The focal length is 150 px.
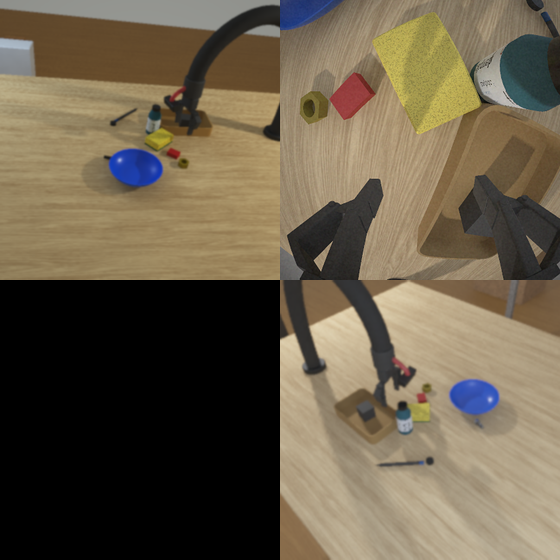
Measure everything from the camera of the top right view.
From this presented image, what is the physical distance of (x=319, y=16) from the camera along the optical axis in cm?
8.6

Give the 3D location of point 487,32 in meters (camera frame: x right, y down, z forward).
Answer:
(0.070, -0.111, 0.112)

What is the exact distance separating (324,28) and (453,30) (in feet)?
0.504

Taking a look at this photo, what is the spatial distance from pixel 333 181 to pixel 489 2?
0.969 ft

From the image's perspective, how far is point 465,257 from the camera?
0.160m

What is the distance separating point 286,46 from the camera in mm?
119

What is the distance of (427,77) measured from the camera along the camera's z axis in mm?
102

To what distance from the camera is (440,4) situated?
0.348 ft

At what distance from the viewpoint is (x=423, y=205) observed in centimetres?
17.3

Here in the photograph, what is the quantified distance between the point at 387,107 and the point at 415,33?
75 millimetres

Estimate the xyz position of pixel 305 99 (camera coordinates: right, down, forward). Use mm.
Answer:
(-129, -43, 125)

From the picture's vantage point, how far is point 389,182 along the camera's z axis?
0.165 metres

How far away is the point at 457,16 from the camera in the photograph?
10.9 centimetres

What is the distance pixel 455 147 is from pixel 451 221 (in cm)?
11.3

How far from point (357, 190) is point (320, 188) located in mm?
67

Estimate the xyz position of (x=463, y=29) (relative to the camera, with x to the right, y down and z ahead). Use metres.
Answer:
(0.042, -0.110, 0.114)

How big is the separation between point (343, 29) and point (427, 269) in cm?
43.2

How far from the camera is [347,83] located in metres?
0.120
